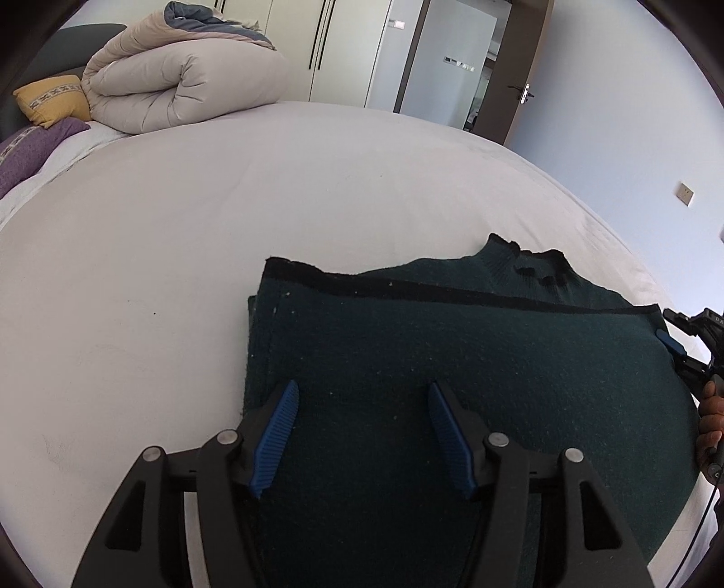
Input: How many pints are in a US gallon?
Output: There are 8 pints in a US gallon.
Input: what is distance of the spot at (264, 136) to the camera
(Unit: centimeters)
Output: 42.6 cm.
Input: From where the camera sits, does the spot at (162, 418) lie nearer than the collar @ (530, 267)? (yes/no)
Output: Yes.
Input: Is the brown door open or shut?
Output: Open
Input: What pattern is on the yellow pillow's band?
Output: Geometric
Input: The spot at (173, 202) is it farther from camera than the spot at (501, 92)? (yes/no)
Output: No.
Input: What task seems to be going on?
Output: Folding a garment on a bed
